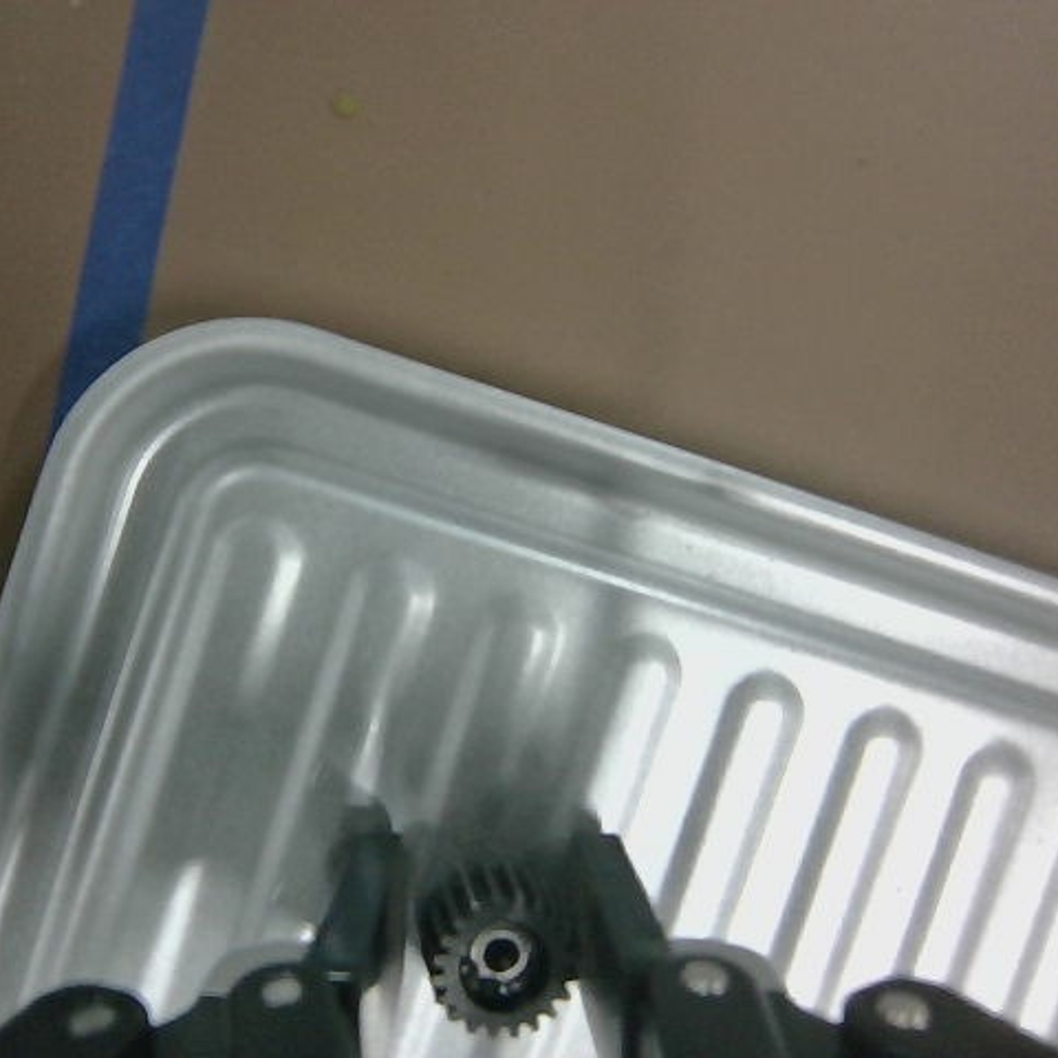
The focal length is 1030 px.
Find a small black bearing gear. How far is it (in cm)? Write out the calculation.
Location: (494, 937)
Opposite edges: (431, 969), (565, 927)
Size in pixels = √((565 - 431)² + (969 - 927)²) = 140 px
Physical size ≈ 2.0 cm
Distance from the camera = focal length × physical size / size in pixels = 1030 × 2.0 / 140 = 14.7 cm
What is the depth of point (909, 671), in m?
0.160
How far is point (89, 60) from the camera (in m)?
0.145
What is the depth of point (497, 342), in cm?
15.3
